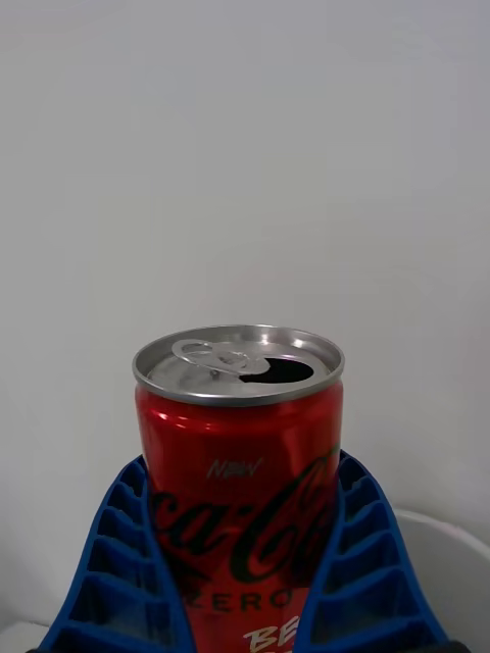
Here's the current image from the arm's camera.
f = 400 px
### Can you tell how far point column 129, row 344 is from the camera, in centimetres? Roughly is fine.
32 centimetres.

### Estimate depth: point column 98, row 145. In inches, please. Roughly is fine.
11 inches.

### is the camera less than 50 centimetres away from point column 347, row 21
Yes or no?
Yes.

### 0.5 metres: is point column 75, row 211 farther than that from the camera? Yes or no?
No.

